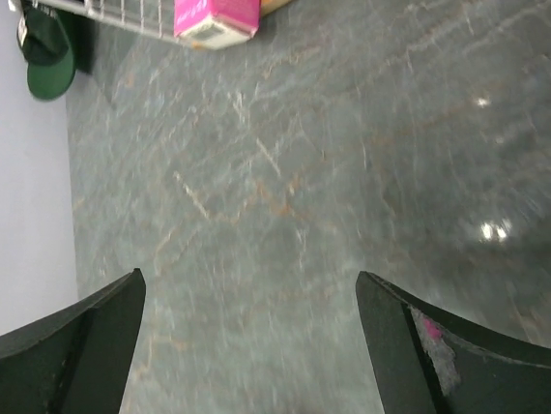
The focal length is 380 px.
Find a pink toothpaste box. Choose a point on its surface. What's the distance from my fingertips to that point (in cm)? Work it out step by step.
Where the fingertips would meet: pixel (250, 282), depth ≈ 14.9 cm
Pink toothpaste box: pixel (217, 22), depth ≈ 19.1 cm
Forward = object depth − fingertip depth = 19.1 − 14.9 = 4.2 cm
Right of the fingertips ≈ -1.8 cm
Down from the fingertips ≈ -12.6 cm
Total distance = √(forward² + right² + down²) = √(4.2² + (-1.8)² + (-12.6)²) = 13.4 cm
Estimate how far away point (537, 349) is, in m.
0.075
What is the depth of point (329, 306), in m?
0.200
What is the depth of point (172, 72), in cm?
31.5
